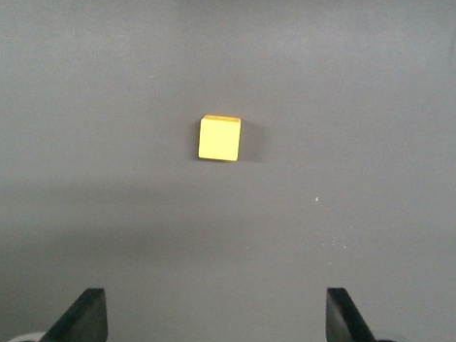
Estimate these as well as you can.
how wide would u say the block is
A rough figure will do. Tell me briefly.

5 cm wide.

